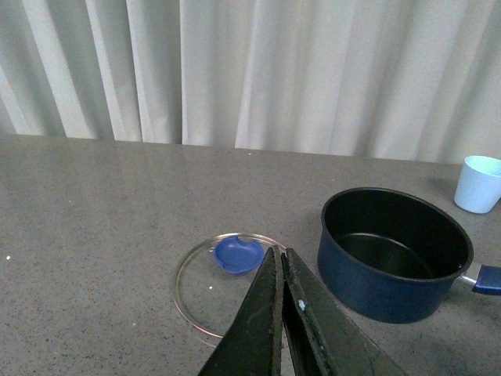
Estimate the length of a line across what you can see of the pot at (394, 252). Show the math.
True size ~ 16.8 cm
Opposite edges: (409, 194), (409, 322)
Size in the image = 322 - 194 = 128 px
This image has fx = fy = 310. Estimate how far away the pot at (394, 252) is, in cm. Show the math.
Distance from the camera = focal length * true size / size in the image = 310 * 16.8 / 128 = 40.7 cm
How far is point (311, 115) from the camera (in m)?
0.690
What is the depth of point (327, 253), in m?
0.375
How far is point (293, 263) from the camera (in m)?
0.088
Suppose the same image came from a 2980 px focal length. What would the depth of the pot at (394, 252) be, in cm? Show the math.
Distance from the camera = focal length * true size / size in the image = 2980 * 16.8 / 128 = 391.1 cm
